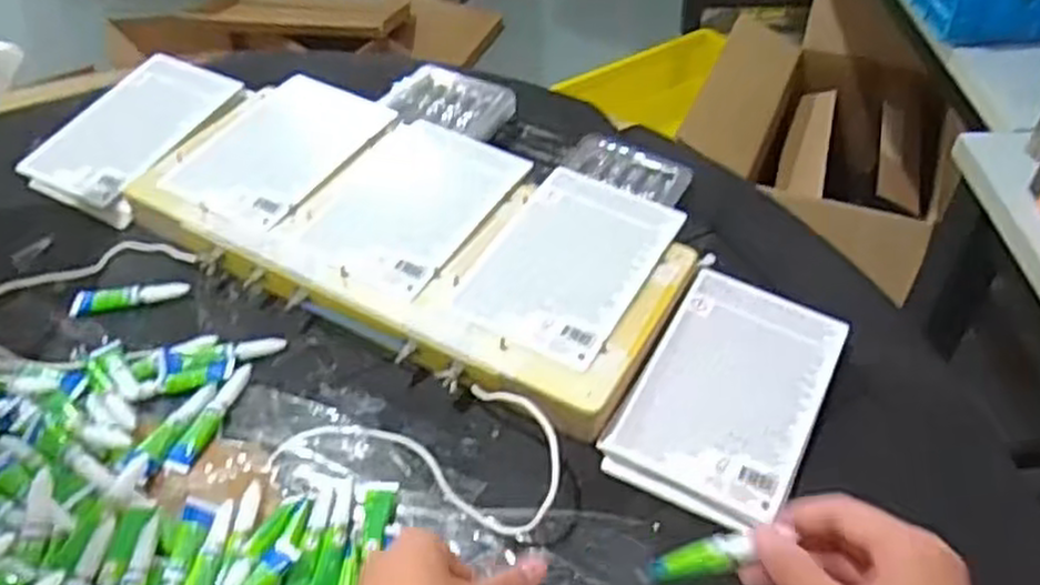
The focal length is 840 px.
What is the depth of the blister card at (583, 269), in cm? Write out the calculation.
Edges: (615, 187), (512, 343)
True size ≈ 13.9 cm
Apparent size = √((615 - 512)² + (343 - 187)²) = 187 px
Depth = focal length × true size / apparent size = 840 × 13.9 / 187 = 62.4 cm
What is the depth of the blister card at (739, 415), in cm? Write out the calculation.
Edges: (765, 290), (678, 506)
True size ≈ 15.9 cm
Apparent size = √((765 - 678)² + (506 - 290)²) = 233 px
Depth = focal length × true size / apparent size = 840 × 15.9 / 233 = 57.3 cm
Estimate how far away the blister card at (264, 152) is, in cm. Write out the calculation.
Edges: (159, 187), (396, 114)
True size ≈ 20.8 cm
Apparent size = √((396 - 159)² + (187 - 114)²) = 248 px
Depth = focal length × true size / apparent size = 840 × 20.8 / 248 = 70.5 cm
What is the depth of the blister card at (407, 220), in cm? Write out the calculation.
Edges: (284, 260), (531, 163)
True size ≈ 20.8 cm
Apparent size = √((531 - 284)² + (260 - 163)²) = 265 px
Depth = focal length × true size / apparent size = 840 × 20.8 / 265 = 65.9 cm
